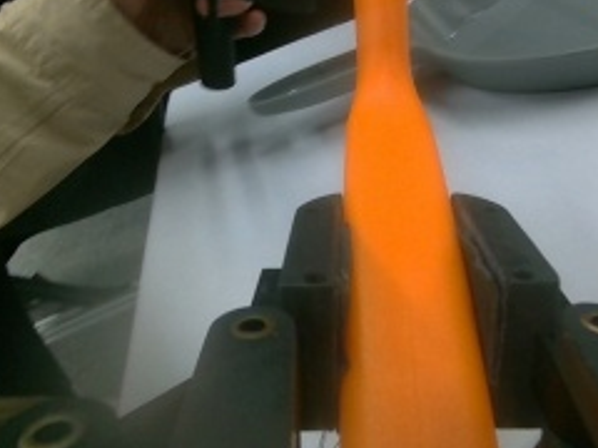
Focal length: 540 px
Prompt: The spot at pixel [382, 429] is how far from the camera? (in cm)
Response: about 7.3 cm

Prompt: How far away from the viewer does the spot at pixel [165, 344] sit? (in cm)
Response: about 25.4 cm

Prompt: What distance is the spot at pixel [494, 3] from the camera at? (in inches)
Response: about 15.1 in

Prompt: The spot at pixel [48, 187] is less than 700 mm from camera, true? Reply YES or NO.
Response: YES

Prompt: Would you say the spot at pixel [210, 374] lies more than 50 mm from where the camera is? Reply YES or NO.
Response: YES

